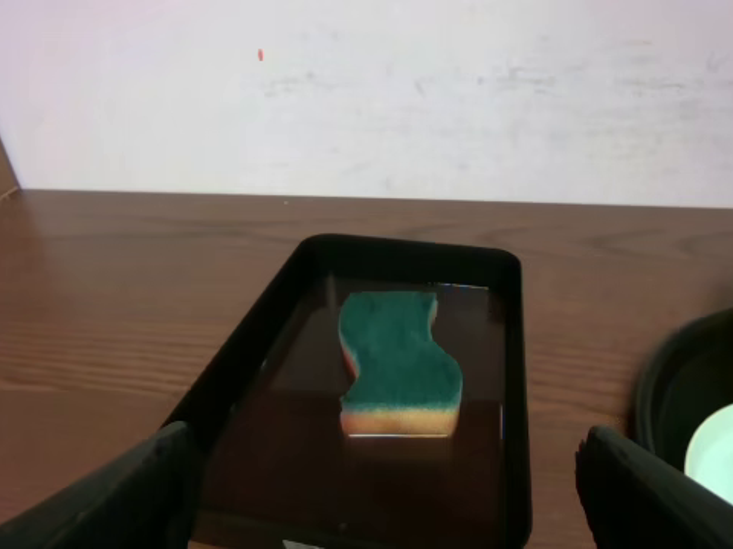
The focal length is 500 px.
**Question:** how far is the green scouring sponge from the camera along each axis (x right, y down, z forward)? give three numbers in centimetres.
**Answer:** (0.6, 7.4, 29.2)

